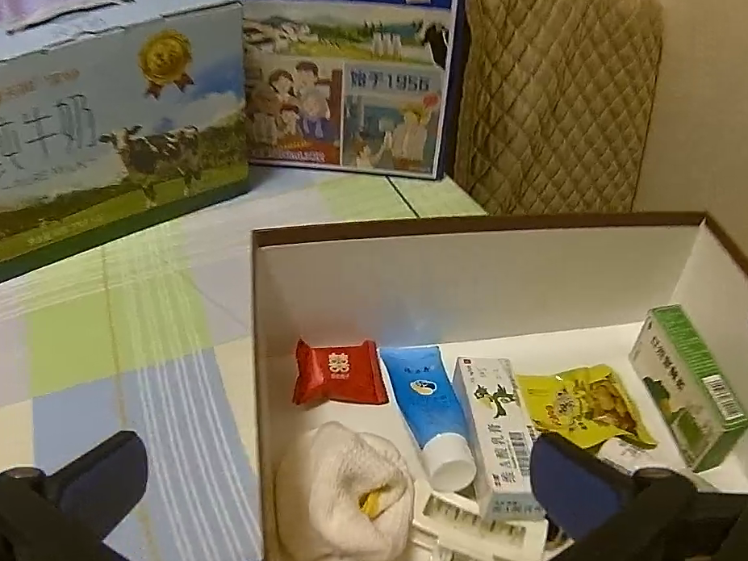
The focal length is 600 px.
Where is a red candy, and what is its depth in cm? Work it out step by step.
Position in the image: (331, 374)
Opposite edges: (298, 372), (380, 371)
Size in pixels = sqrt((380 - 298)^2 + (372 - 371)^2) = 82 px
Physical size: about 5.8 cm
Depth = focal length * physical size / size in pixels = 600 * 5.8 / 82 = 42.4 cm
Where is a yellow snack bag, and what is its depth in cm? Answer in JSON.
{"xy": [587, 406], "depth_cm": 38.6}
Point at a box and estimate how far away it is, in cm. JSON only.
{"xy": [84, 122], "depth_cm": 44.8}
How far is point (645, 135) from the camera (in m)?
0.871
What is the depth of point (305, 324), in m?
0.420
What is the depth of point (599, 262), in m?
0.415
